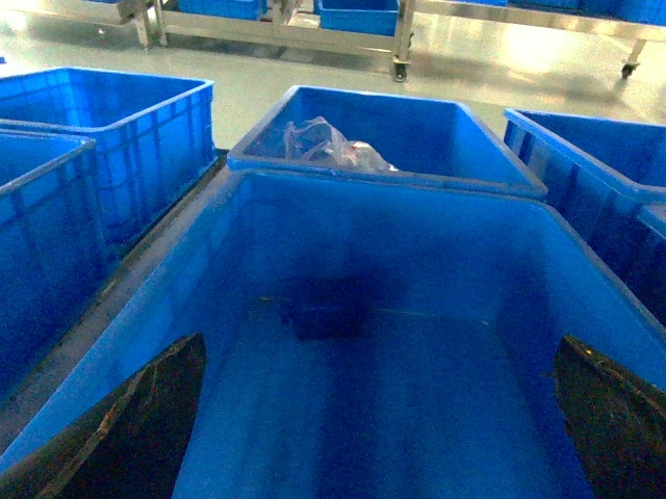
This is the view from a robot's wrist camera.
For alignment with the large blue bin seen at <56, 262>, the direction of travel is left.
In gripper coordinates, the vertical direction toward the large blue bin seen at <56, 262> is down.
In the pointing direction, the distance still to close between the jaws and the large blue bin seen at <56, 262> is 11.1 in.
